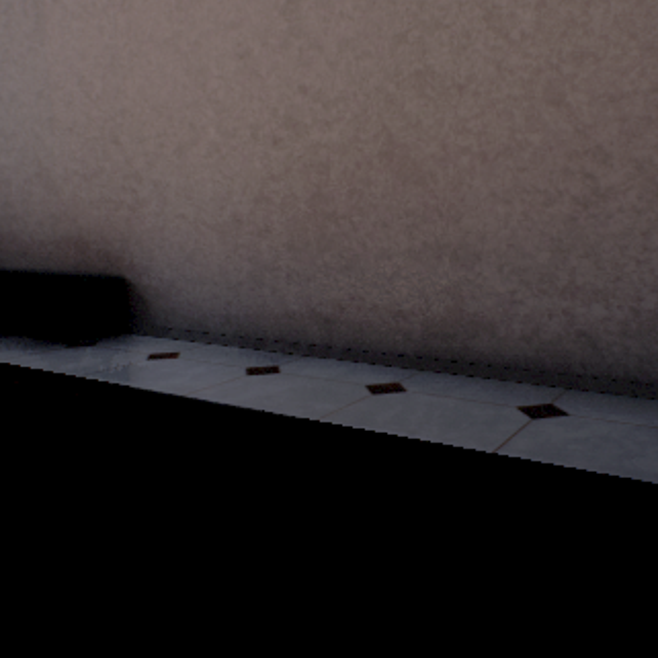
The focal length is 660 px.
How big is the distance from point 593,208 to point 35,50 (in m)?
4.15

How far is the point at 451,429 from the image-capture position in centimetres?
246

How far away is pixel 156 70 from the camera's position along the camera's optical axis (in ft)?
13.8

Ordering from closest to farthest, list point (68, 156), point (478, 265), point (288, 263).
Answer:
point (478, 265), point (288, 263), point (68, 156)

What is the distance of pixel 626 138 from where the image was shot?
2.60 metres

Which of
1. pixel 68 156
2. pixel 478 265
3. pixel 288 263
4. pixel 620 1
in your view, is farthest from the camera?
pixel 68 156

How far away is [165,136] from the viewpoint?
13.9 ft

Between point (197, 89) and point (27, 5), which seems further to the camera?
point (27, 5)

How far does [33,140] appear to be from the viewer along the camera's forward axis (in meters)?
5.06

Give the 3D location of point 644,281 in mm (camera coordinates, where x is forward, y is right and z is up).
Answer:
(2652, 1360, 205)

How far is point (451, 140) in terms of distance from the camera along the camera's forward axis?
3.08m

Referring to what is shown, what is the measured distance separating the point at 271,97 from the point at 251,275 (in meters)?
1.04

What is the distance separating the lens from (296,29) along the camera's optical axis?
138 inches

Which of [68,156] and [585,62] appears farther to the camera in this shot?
[68,156]

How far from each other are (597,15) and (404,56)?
95 centimetres

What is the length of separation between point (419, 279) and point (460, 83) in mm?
983

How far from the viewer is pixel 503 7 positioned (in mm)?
2818

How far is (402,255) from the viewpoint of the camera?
11.0ft

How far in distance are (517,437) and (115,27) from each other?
146 inches

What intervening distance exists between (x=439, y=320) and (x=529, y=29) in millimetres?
1433

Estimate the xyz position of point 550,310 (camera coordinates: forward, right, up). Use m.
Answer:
(2.93, 1.03, 0.09)

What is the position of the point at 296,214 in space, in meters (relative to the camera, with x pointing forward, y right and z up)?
(3.72, -0.16, 0.66)

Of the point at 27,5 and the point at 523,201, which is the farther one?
the point at 27,5
